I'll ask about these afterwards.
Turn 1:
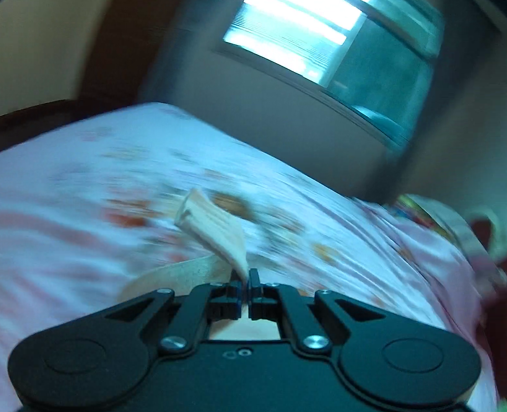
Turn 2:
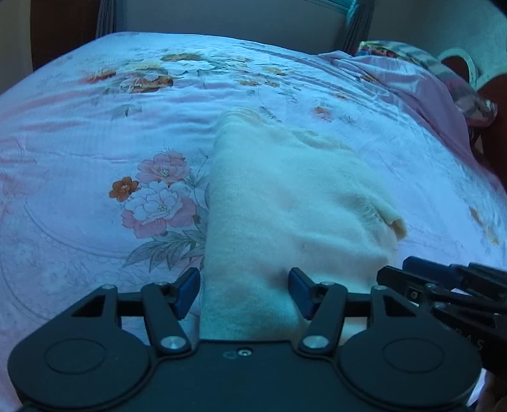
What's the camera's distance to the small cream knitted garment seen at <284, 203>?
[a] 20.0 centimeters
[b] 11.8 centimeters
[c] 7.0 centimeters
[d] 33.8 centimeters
a
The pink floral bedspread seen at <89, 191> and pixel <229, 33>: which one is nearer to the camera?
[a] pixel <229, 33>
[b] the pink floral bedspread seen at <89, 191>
b
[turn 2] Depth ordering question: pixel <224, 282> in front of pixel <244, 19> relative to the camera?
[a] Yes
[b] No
a
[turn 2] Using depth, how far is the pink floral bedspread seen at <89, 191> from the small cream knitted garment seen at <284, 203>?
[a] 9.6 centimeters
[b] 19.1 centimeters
b
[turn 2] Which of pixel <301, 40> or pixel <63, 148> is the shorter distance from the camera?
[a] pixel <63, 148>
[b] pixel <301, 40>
a
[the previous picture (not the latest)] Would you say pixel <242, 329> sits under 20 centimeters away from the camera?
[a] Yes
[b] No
b
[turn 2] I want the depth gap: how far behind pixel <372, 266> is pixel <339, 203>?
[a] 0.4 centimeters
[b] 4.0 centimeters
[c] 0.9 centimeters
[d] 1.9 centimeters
b
